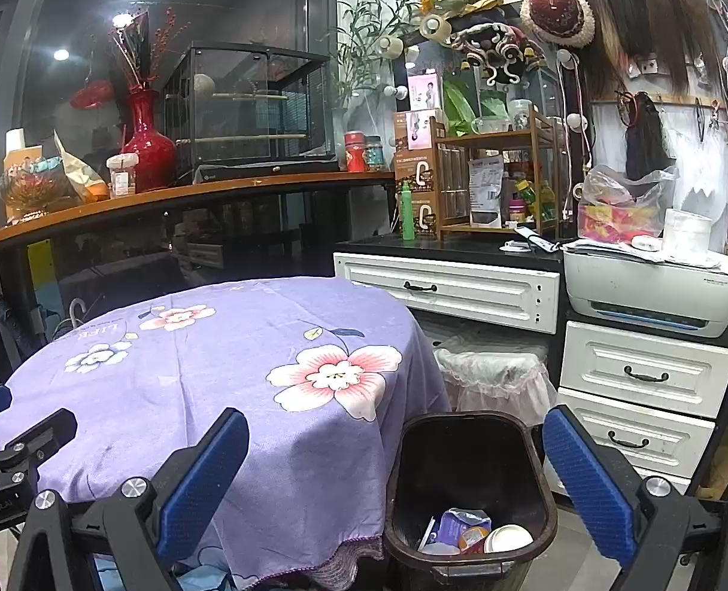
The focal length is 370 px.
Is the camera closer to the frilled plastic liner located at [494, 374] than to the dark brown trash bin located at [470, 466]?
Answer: nope
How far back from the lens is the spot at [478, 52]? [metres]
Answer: 0.961 m
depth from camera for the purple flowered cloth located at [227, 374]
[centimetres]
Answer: 42.9 cm
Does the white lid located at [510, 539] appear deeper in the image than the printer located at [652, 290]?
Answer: nope
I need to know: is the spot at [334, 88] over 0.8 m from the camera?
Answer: yep
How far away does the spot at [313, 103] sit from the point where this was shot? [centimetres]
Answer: 155.7 cm
